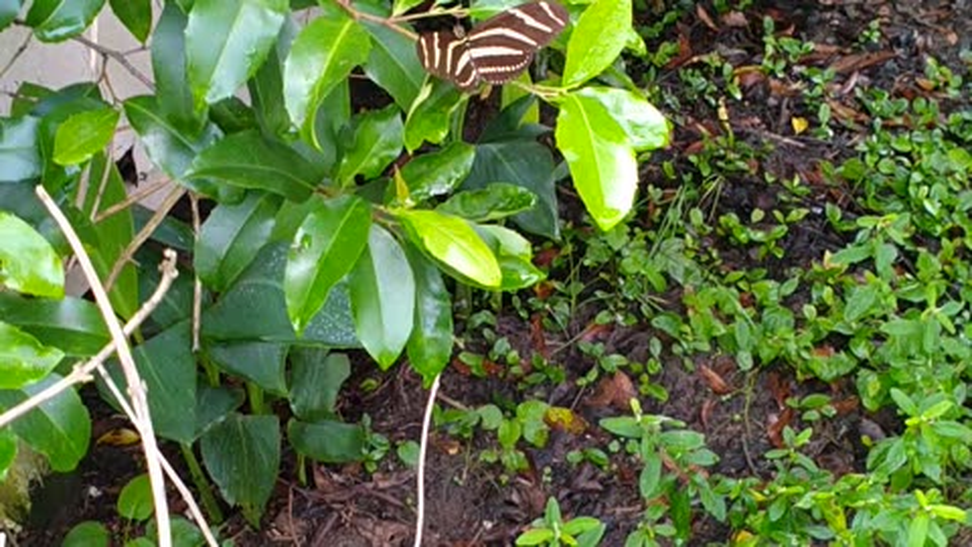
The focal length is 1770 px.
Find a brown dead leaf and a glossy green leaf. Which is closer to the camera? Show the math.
Brown dead leaf: at (861, 61), depth ≈ 199.1 cm
Glossy green leaf: at (112, 233), depth ≈ 131.2 cm
Compare the depths: 131.2 < 199.1
Closer: glossy green leaf
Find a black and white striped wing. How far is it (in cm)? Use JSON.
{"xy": [448, 59], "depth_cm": 103.5}
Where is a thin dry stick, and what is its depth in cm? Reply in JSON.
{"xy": [197, 282], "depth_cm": 131.9}
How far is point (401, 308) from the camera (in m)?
1.151
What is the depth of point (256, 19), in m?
1.052
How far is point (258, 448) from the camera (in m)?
1.438
